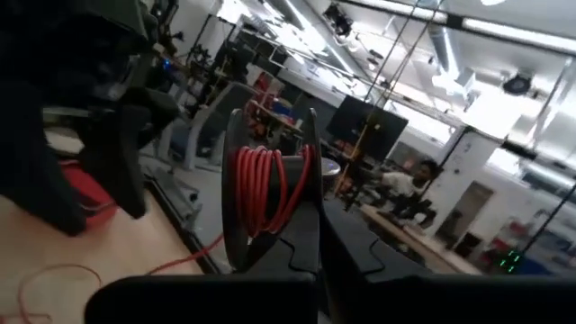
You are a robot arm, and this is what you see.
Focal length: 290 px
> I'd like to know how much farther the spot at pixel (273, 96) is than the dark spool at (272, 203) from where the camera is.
5.18 m.
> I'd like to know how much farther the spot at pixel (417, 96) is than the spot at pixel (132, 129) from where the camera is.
4.52 m.
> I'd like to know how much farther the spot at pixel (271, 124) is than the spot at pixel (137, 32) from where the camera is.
5.16 m.
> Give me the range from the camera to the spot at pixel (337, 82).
5.06 m.
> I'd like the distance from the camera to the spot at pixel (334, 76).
5.07 m.
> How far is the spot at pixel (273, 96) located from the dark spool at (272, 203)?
5.33 m.
